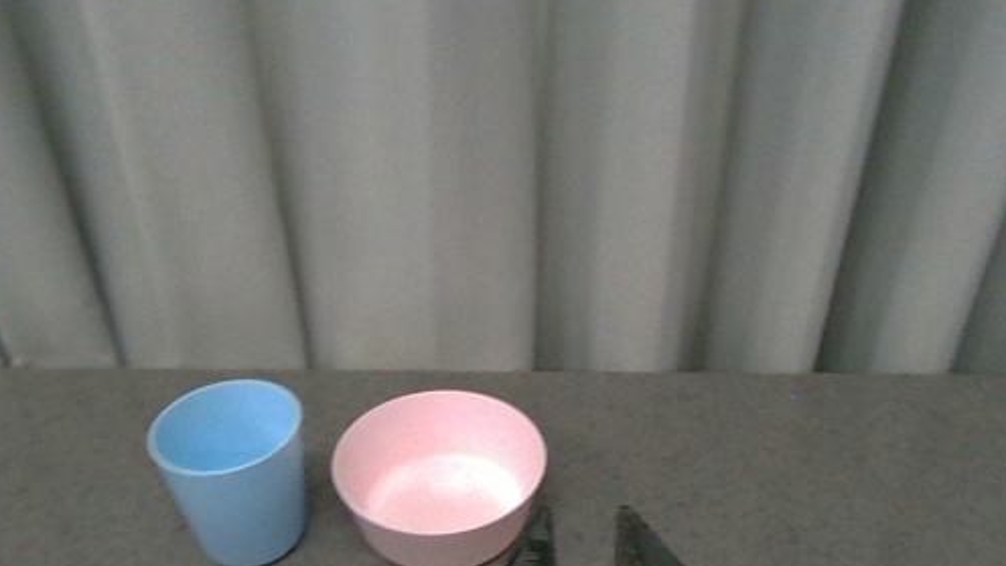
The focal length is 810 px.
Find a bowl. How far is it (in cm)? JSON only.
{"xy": [439, 469], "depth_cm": 51.7}
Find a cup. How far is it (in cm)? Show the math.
Location: (226, 449)
Opposite edges: (201, 388), (291, 549)
Span in pixels = √((291 - 201)² + (549 - 388)²) = 184 px
Physical span ≈ 10.4 cm
Depth = focal length · physical span / span in pixels = 810 · 10.4 / 184 = 45.8 cm
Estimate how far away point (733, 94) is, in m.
0.535
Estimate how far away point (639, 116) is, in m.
0.514
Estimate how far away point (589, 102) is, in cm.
52.1
